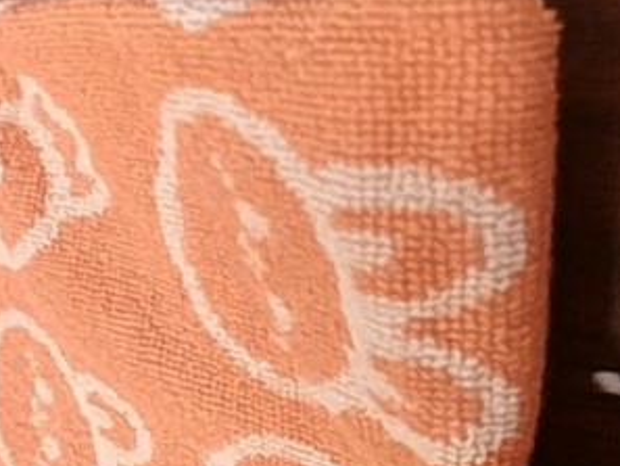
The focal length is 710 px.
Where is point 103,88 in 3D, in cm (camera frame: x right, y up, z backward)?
(-3.6, 2.3, -11.6)

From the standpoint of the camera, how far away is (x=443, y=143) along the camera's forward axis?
7.4 cm

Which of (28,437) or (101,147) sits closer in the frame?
(101,147)

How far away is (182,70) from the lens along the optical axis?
0.100m

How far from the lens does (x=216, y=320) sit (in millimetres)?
115

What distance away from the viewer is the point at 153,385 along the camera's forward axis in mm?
132

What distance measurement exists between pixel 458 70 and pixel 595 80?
0.077 ft

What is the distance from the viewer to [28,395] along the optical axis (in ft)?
0.547

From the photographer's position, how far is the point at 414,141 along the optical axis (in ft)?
0.248

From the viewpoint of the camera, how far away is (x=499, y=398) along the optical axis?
8.0 centimetres

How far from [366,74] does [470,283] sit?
26 millimetres

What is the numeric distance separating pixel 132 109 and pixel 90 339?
0.173ft

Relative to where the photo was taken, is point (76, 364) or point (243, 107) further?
point (76, 364)

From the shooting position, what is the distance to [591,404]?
9.2 centimetres

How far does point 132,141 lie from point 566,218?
0.070 metres

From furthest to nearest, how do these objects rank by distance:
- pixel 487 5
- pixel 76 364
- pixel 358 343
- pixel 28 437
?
1. pixel 28 437
2. pixel 76 364
3. pixel 358 343
4. pixel 487 5

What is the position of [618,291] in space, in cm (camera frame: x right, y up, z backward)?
(4.0, -0.8, -8.6)

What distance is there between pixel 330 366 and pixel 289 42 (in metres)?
0.044

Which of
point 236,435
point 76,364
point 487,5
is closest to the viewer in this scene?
point 487,5

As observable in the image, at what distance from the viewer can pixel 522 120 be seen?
0.235 feet

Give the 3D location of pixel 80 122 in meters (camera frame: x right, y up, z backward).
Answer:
(-0.042, 0.019, -0.124)

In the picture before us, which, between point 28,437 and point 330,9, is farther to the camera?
point 28,437
